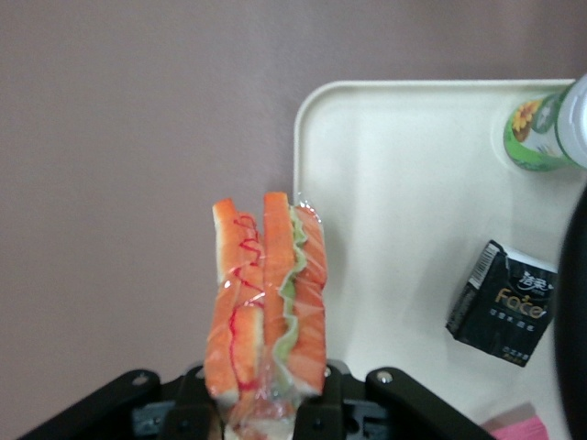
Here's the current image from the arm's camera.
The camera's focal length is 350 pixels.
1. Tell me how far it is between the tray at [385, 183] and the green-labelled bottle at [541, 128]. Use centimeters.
9.8
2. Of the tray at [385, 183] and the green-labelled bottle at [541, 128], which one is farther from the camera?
tray
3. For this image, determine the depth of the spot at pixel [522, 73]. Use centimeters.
24.0
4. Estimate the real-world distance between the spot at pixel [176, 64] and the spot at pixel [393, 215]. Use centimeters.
19.7
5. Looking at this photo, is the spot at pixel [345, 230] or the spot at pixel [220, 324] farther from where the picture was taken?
spot at pixel [345, 230]
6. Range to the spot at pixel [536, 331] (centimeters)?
23.1
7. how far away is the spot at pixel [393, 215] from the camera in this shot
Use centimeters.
26.0
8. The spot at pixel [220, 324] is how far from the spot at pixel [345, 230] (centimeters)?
16.0
